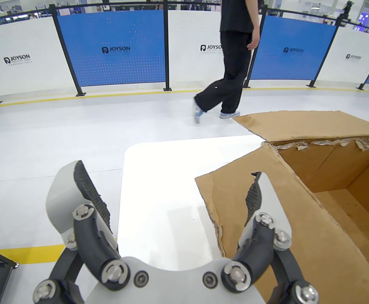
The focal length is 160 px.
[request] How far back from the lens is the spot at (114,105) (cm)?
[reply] 228.9 centimetres
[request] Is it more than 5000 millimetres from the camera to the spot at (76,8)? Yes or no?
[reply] no
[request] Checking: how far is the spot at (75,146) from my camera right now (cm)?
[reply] 158.3 centimetres
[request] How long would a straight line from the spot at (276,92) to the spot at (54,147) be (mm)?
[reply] 3415 millimetres
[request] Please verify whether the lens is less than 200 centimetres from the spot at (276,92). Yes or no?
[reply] no
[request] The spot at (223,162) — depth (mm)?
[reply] 461 millimetres
